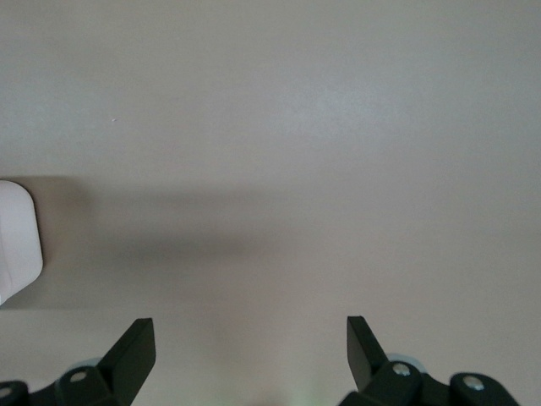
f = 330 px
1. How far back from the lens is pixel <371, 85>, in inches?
I'd estimate 21.2in.
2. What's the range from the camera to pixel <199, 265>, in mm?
It's about 606mm away.
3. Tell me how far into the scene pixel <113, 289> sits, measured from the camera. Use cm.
Estimated at 62.0cm.
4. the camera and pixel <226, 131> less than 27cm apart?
No.
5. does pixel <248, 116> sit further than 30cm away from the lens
Yes.
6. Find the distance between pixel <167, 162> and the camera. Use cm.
The depth is 57.2cm.
